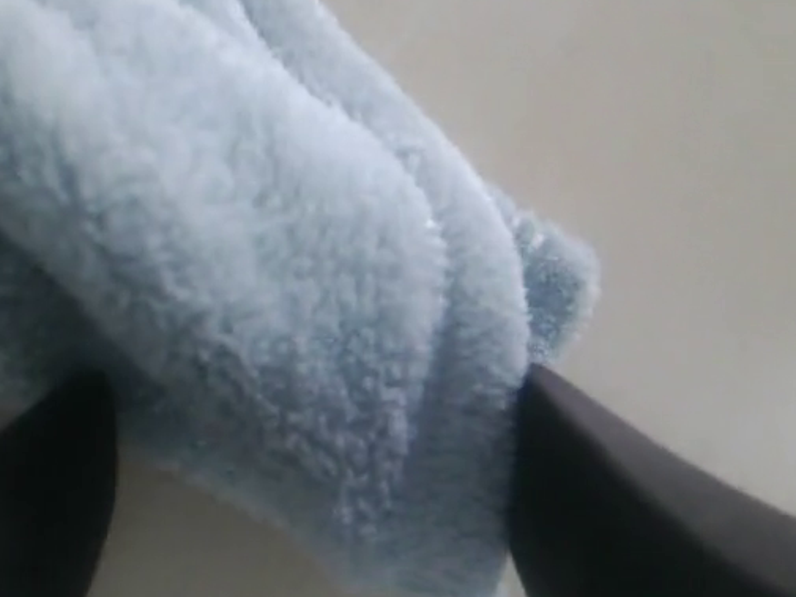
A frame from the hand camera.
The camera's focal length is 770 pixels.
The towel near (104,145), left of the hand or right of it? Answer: left
